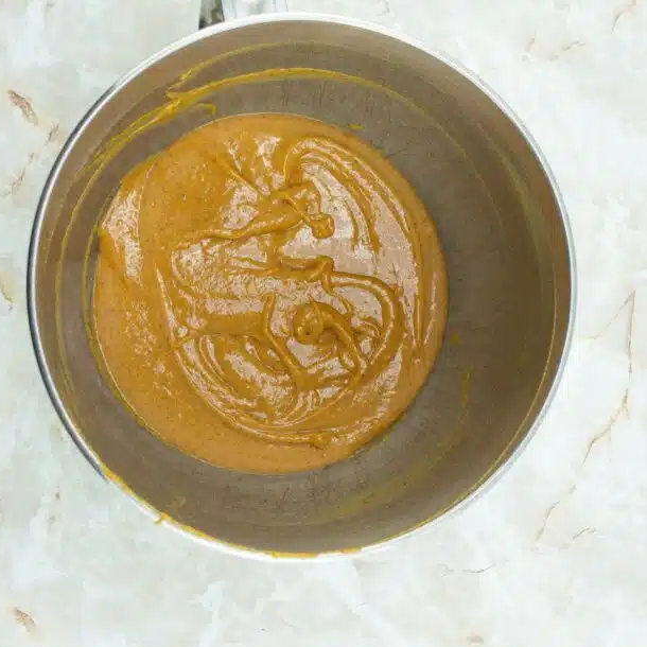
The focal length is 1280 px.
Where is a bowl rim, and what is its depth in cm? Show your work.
Position in the image: (34, 259)
Opposite edges: (52, 168), (547, 406)
Apparent size = sqrt((547 - 52)^2 + (406 - 168)^2) = 549 px
True size: about 21.9 cm
Depth = focal length * true size / apparent size = 1280 * 21.9 / 549 = 51.1 cm
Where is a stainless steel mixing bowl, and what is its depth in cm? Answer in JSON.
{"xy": [467, 217], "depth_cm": 59.1}
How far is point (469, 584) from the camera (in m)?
0.658
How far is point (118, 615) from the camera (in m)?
0.635
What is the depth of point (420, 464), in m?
0.587
